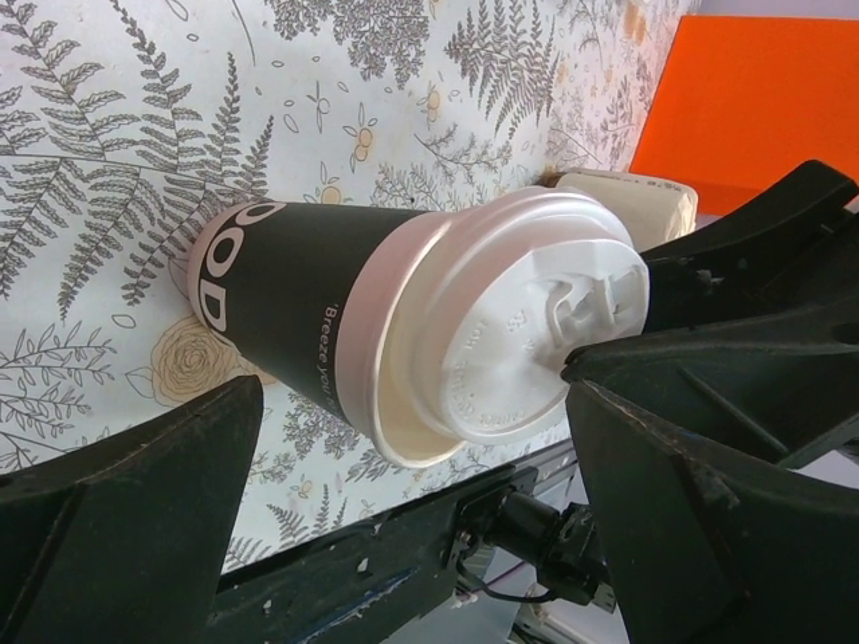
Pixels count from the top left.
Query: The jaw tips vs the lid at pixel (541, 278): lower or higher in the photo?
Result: Lower.
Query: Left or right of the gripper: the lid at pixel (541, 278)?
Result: Right.
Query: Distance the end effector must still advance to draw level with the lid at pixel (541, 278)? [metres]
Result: 0.02 m.
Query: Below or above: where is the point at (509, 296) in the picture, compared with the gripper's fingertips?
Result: Above.
